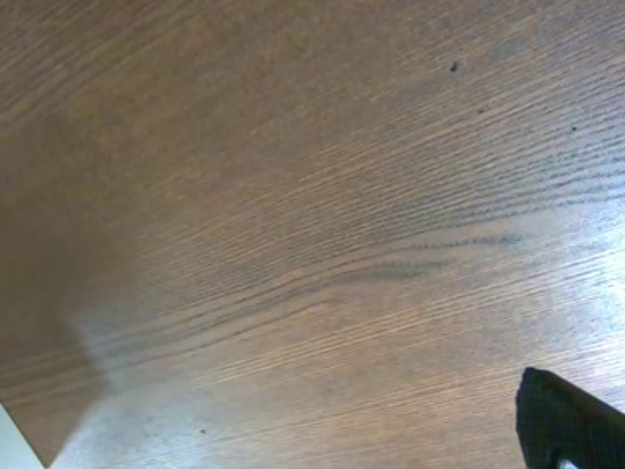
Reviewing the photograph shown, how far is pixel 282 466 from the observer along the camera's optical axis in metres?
0.359

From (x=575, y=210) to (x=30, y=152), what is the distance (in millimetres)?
291

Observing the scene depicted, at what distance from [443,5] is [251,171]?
0.391 feet

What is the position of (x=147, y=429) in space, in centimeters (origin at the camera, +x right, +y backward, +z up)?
(-11.6, -36.3, -13.6)

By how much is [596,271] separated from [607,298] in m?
0.017

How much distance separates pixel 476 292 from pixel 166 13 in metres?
0.213

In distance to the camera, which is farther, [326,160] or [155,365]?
[155,365]

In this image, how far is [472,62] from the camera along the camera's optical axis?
0.246m

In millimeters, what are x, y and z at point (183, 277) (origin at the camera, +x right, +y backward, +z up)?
(-78, -309, -26)

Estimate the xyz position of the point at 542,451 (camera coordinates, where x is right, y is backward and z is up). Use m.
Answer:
(0.038, -0.096, -0.036)

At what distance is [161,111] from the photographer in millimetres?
270

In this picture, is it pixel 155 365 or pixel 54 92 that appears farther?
pixel 155 365

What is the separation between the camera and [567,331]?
0.294 m

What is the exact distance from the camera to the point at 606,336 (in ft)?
0.959

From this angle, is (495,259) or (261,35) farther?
(495,259)

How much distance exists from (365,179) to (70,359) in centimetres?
23.5

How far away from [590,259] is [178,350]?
23.4 cm

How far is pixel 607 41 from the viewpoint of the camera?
0.779 ft

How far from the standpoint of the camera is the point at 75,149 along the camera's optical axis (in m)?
0.284

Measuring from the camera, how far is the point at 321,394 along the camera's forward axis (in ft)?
1.085

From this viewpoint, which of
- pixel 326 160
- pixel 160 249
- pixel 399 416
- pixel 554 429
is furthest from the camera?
pixel 399 416

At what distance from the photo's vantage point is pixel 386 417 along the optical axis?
33.1 centimetres

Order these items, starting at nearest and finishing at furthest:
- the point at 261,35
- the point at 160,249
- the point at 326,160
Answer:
1. the point at 261,35
2. the point at 326,160
3. the point at 160,249
